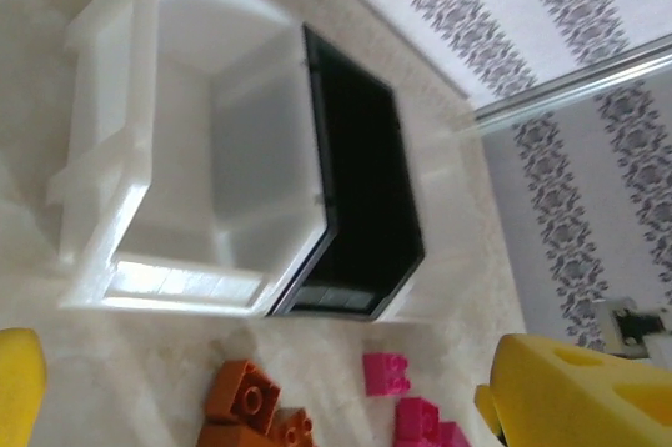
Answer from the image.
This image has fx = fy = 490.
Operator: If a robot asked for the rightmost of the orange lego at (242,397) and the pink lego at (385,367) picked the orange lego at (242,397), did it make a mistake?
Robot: yes
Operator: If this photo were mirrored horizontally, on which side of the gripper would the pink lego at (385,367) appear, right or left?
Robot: left
